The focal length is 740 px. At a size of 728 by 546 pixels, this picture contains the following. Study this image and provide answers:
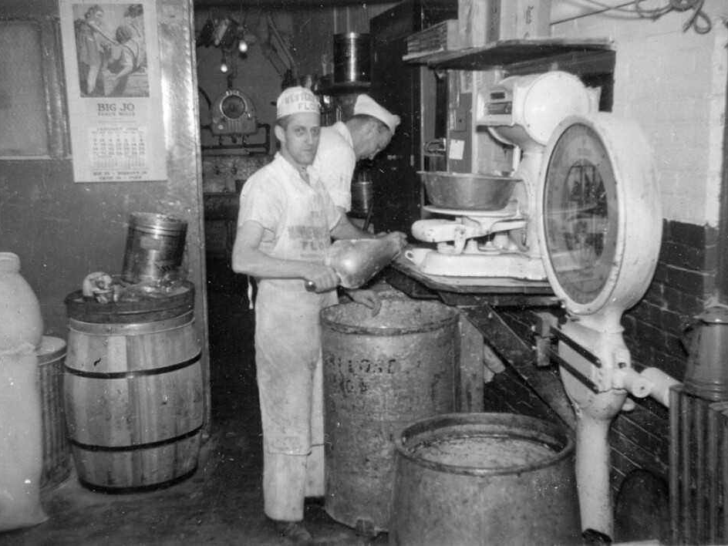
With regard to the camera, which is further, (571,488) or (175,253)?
(175,253)

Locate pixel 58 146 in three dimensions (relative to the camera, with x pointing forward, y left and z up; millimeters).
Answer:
(4381, 1796, 741)

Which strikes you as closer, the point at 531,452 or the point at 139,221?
the point at 531,452

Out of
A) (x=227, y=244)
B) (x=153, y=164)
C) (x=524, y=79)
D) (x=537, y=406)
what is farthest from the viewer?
(x=227, y=244)

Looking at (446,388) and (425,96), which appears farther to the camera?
(425,96)

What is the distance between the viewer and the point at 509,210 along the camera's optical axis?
2900 millimetres

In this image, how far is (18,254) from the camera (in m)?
4.45

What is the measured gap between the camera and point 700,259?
2.38 metres

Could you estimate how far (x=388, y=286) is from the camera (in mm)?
3715

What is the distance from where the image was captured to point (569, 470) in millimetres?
2038

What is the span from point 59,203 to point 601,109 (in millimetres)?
3147

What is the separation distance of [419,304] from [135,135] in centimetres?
214

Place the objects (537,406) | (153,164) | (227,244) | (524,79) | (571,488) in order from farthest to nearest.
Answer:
(227,244) > (153,164) > (537,406) > (524,79) > (571,488)

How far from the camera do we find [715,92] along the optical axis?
7.40 feet

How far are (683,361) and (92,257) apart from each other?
135 inches

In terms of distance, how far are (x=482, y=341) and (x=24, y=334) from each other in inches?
91.2

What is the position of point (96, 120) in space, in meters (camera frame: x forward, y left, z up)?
(4.37, 1.57, 0.89)

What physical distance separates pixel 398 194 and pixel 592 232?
315 cm

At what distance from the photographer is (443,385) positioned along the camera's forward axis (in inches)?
119

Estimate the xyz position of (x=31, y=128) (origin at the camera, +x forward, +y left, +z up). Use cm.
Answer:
(437, 195, 85)

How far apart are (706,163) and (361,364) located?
1460 mm

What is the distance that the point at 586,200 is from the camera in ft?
7.40

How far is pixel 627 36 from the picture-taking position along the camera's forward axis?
2.71 m
